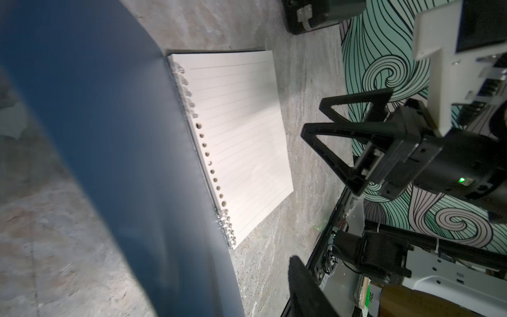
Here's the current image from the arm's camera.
The depth of the notebook is 202mm.
From the lens, the spiral binding at (178, 70) is about 165mm away.
distance from the notebook at (226, 84) to the spiral binding at (178, 70) is roughly 54mm
